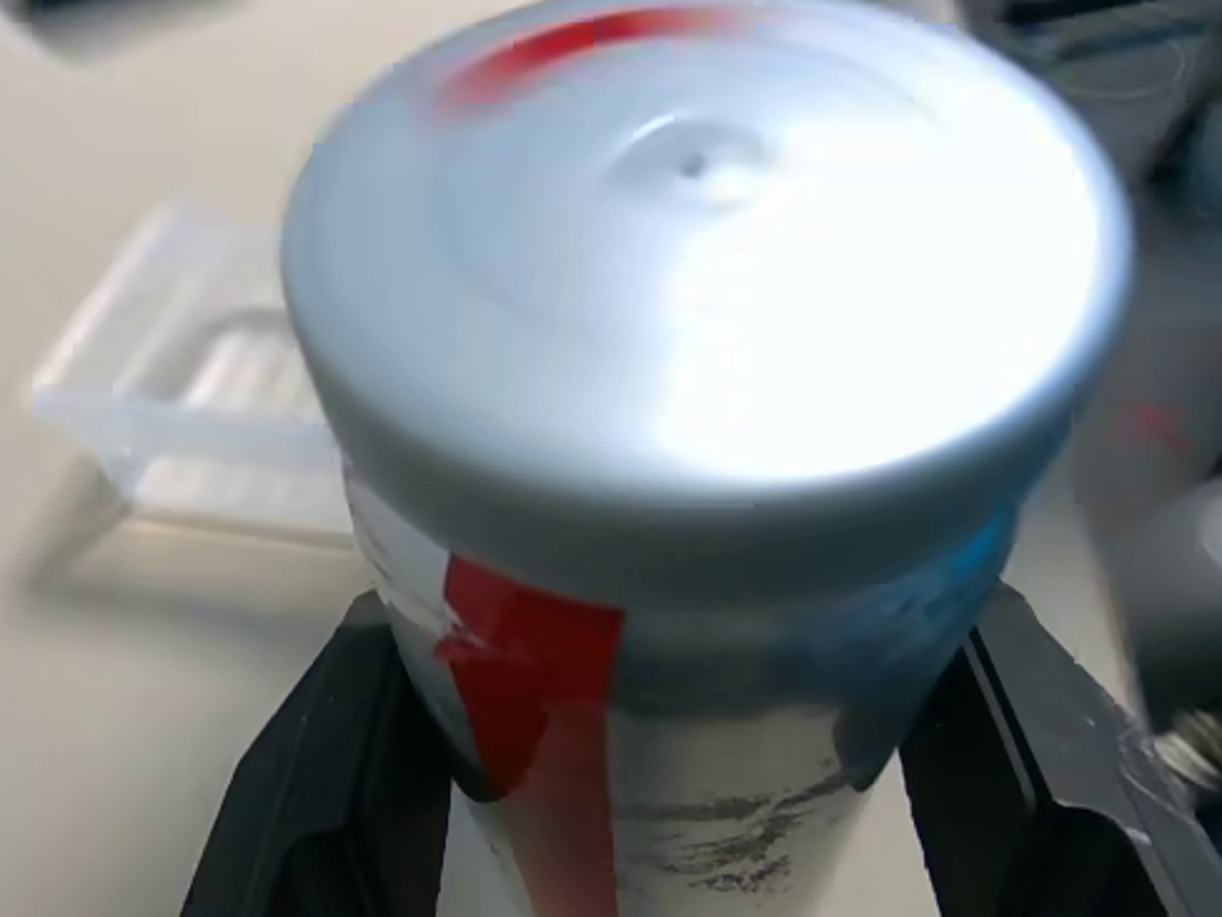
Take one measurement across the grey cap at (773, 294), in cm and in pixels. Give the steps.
True size ≈ 6.1 cm
Edges: (289, 294), (1123, 294)
Apparent size = 1123 - 289 = 834 px
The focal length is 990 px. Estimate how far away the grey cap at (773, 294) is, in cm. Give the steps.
Distance from the camera = focal length * true size / apparent size = 990 * 6.1 / 834 = 7.2 cm
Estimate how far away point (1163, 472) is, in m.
1.218
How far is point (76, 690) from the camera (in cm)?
24.5
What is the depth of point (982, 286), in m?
0.071
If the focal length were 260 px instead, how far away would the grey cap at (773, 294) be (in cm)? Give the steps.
Distance from the camera = focal length * true size / apparent size = 260 * 6.1 / 834 = 1.9 cm
